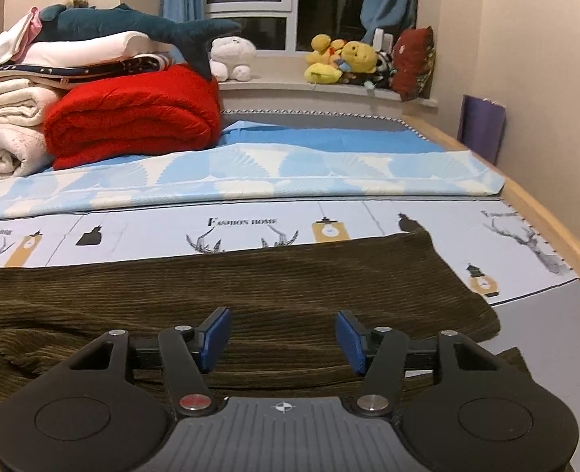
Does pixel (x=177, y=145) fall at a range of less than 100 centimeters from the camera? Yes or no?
Yes.
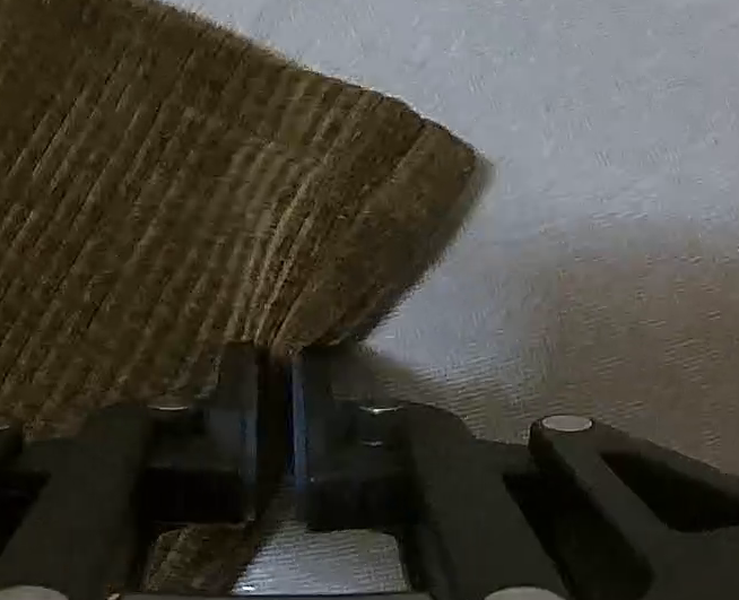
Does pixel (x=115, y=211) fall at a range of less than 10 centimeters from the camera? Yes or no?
No.
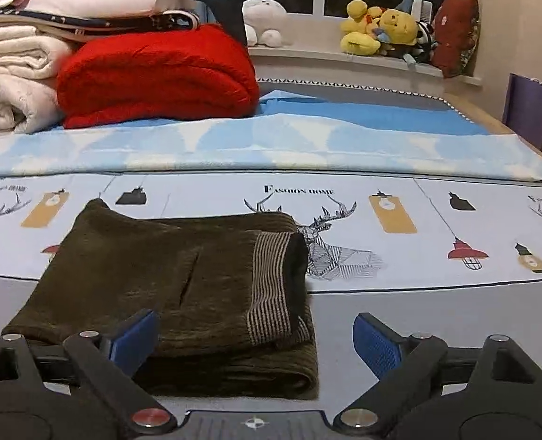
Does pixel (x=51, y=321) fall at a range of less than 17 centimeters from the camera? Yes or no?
No.
